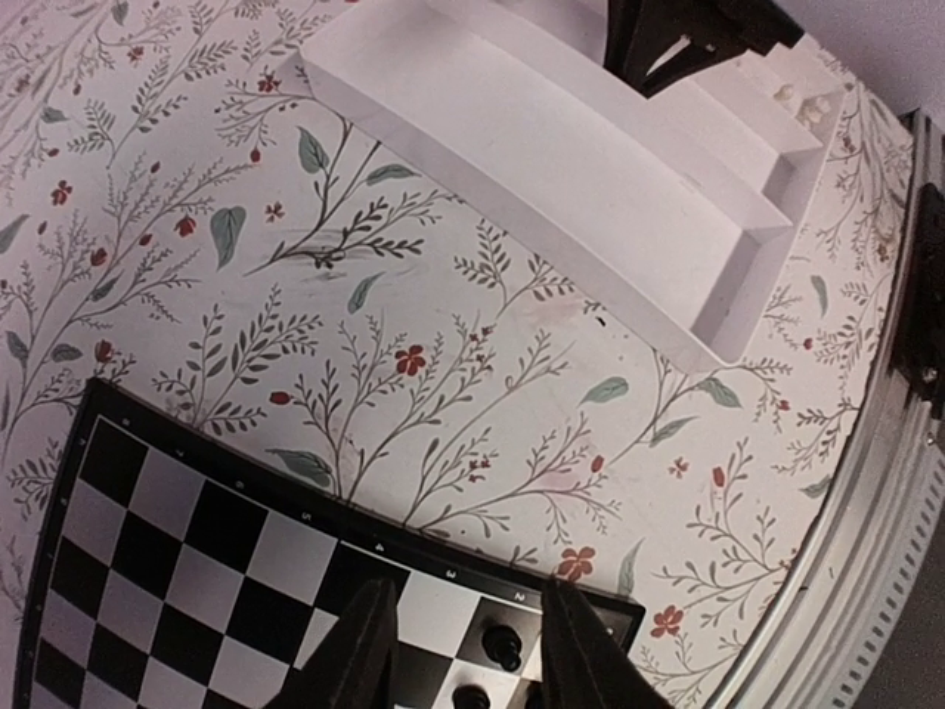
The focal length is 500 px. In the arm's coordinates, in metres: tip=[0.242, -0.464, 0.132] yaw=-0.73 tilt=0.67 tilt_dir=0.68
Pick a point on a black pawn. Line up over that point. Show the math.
Black pawn: at (499, 641)
Where the gripper would land: (435, 522)
Error right in the image ≈ 0.026 m
Error up in the image ≈ -0.051 m
Image right, in the arm's axes = (cos(yaw), sin(yaw)) = (cos(-0.73), sin(-0.73)) = (0.745, -0.667)
Image up, in the arm's axes = (-sin(yaw), cos(yaw)) = (0.667, 0.745)
Move = error right × image right + error up × image up = 0.026 × (0.745, -0.667) + (-0.051) × (0.667, 0.745) = (-0.015, -0.055) m
Goal = tip + move = (0.242, -0.464) + (-0.015, -0.055) = (0.227, -0.519) m
Length of the move = √((-0.015)² + (-0.055)²) = 0.057 m
Lined up before moving (within 0.02 m)? 0.057 ≥ 0.02, so no
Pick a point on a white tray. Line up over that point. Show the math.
White tray: at (674, 232)
Where the gripper would land: (435, 522)
Error right in the image ≈ 0.128 m
Error up in the image ≈ 0.145 m
Image right, in the arm's axes = (cos(yaw), sin(yaw)) = (cos(-0.73), sin(-0.73)) = (0.745, -0.667)
Image up, in the arm's axes = (-sin(yaw), cos(yaw)) = (0.667, 0.745)
Move = error right × image right + error up × image up = 0.128 × (0.745, -0.667) + 0.145 × (0.667, 0.745) = (0.192, 0.023) m
Goal = tip + move = (0.242, -0.464) + (0.192, 0.023) = (0.434, -0.441) m
Length of the move = √(0.192² + 0.023²) = 0.193 m
Lined up before moving (within 0.02 m)? 0.193 ≥ 0.02, so no
